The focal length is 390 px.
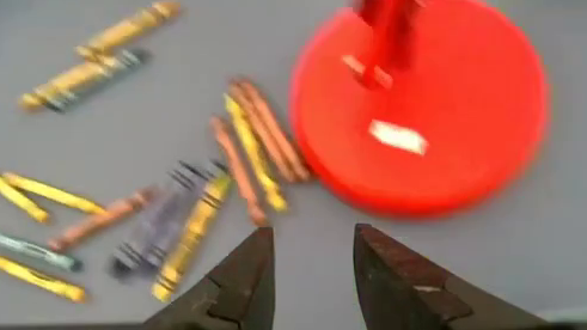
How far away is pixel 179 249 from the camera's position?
0.250m

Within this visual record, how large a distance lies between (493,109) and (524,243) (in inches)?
3.03

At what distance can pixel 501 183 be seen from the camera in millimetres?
211

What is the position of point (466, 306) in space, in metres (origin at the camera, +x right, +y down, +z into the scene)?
(0.029, 0.023, 0.064)

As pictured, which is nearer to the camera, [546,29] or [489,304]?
[489,304]

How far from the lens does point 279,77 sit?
0.283 meters

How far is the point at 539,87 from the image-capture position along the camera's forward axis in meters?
0.221

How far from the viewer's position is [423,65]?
23.7 centimetres

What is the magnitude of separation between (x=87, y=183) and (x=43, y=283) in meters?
0.076

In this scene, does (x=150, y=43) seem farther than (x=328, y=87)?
Yes

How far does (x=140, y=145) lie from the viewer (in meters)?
0.286

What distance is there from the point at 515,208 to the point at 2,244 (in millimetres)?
348

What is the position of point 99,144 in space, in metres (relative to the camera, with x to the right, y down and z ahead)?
(-0.149, -0.016, 0.293)

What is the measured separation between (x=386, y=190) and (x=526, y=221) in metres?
0.083

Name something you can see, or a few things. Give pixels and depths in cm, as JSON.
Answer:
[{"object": "crayons", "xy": [181, 209], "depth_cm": 25.8}]

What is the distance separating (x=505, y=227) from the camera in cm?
22.5

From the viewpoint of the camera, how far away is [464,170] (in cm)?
21.3

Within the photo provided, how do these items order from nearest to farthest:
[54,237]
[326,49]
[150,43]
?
[326,49] < [54,237] < [150,43]
